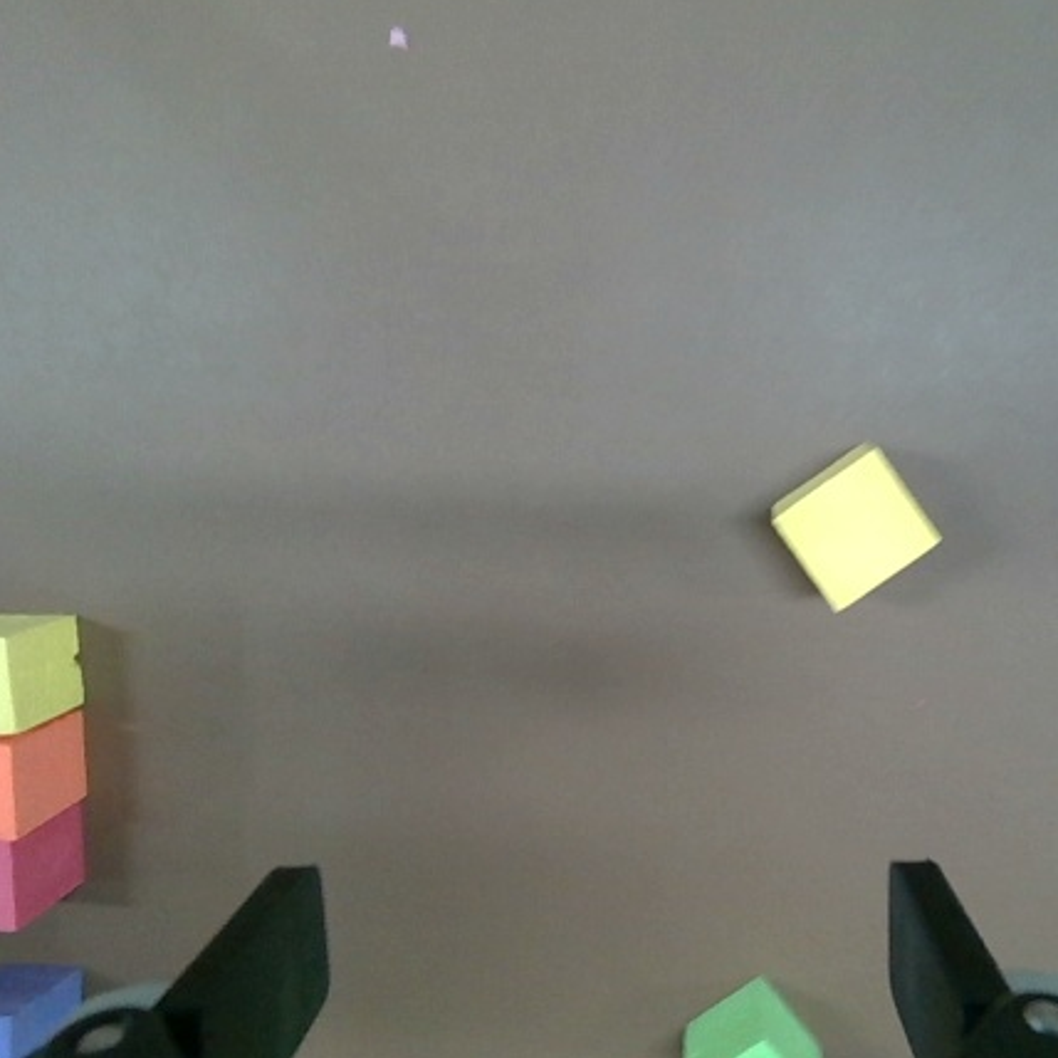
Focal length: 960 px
Query: Is the width of the yellow cube at pixel (851, 525) smaller than 10 centimetres? (Y/N)
Result: Y
Query: In which horizontal direction must the yellow cube at pixel (851, 525) be translated to be centred in the frame?
Result: left
